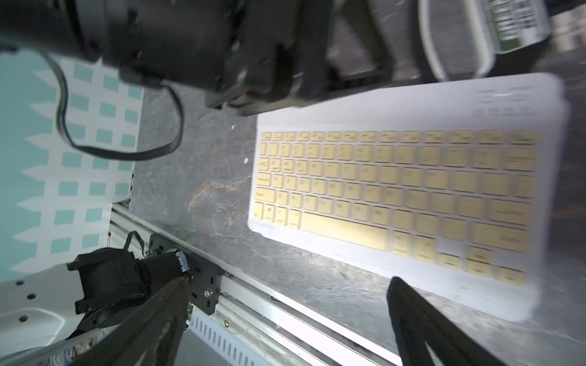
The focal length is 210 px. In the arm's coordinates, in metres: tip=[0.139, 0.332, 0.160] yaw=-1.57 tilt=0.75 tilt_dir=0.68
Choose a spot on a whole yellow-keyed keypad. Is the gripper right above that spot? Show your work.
Whole yellow-keyed keypad: at (396, 184)
Spot straight below the gripper: (355, 243)
Error right in the image ~ 0.040 m
Error up in the image ~ 0.055 m
Image right, in the arm's axes = (cos(yaw), sin(yaw)) = (cos(-1.57), sin(-1.57)) = (0.001, -1.000)
Image up, in the arm's axes = (-sin(yaw), cos(yaw)) = (1.000, 0.001)
Move = error right * image right + error up * image up = 0.040 * (0.001, -1.000) + 0.055 * (1.000, 0.001) = (0.055, -0.040) m
Goal = tip + move = (0.139, 0.332) + (0.055, -0.040) = (0.194, 0.292) m
Distance to move = sqrt(0.055**2 + (-0.040)**2) = 0.068 m
Lined up (within 0.02 m)? 0.068 >= 0.02, so no
